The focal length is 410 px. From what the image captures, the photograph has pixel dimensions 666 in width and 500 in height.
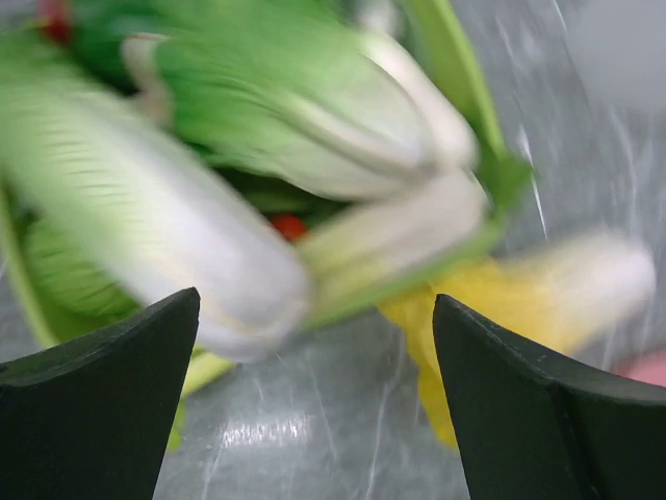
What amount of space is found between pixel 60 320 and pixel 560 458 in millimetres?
322

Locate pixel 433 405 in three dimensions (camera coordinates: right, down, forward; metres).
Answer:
(0.084, 0.126, 0.334)

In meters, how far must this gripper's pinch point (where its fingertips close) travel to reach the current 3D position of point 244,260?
0.058

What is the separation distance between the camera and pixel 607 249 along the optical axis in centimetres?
28.9

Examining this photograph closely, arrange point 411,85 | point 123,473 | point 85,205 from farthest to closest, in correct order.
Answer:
point 411,85, point 85,205, point 123,473

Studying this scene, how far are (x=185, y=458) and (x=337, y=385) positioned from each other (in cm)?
14.3

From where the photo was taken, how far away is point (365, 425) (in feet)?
1.129

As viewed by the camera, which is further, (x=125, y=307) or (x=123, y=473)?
(x=125, y=307)

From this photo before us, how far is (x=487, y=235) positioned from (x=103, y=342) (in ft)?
0.812

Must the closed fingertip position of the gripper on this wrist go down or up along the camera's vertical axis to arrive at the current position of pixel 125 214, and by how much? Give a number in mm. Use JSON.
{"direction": "up", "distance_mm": 37}

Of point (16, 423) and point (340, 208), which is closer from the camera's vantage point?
point (16, 423)

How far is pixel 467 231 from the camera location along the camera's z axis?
0.916ft

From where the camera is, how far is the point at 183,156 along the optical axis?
0.225 meters

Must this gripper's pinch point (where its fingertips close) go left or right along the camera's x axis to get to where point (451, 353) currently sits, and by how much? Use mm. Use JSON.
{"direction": "right", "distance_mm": 42}

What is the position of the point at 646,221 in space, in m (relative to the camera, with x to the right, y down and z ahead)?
(0.283, -0.028, 0.361)

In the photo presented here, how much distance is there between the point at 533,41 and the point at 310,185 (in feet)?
0.949

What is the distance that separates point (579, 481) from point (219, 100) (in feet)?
0.757

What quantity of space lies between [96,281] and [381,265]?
19.1 cm

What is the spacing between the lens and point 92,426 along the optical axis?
0.084 metres

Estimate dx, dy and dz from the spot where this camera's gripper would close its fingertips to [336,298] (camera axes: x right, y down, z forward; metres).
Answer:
(0.009, 0.012, 0.119)

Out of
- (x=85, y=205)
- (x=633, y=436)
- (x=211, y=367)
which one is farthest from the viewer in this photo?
(x=211, y=367)

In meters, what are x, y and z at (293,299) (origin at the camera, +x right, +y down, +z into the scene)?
(-0.018, 0.023, 0.199)

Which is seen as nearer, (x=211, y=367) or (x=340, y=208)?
(x=211, y=367)

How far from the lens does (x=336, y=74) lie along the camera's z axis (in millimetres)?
219

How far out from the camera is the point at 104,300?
0.281m

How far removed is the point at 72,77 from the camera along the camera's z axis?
0.238 m

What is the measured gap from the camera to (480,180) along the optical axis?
293mm
